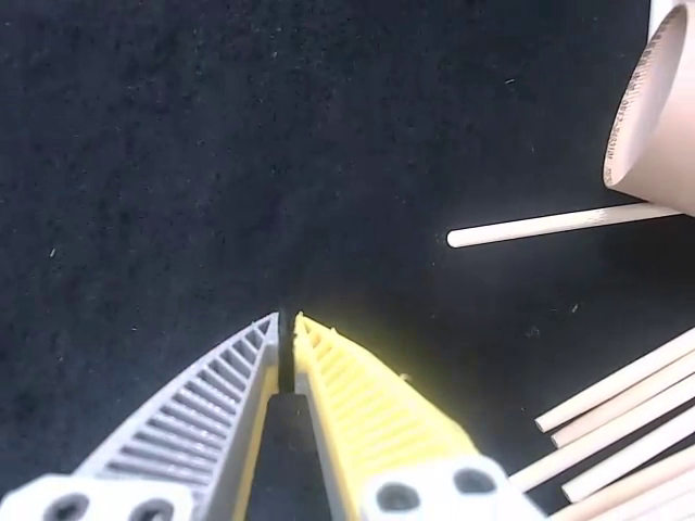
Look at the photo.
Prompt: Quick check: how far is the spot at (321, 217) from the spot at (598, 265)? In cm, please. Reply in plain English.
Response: roughly 9.5 centimetres

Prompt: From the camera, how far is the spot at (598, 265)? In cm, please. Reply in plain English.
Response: Its depth is about 16.8 centimetres.

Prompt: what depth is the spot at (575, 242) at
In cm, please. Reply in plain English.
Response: The depth is 16.9 centimetres.

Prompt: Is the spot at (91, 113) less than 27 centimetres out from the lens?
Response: yes

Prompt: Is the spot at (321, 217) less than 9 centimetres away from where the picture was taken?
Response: no

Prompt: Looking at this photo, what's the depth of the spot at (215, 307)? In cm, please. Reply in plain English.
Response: Around 16.9 centimetres.

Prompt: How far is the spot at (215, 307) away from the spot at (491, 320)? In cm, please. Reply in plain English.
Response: It's about 9.3 centimetres.

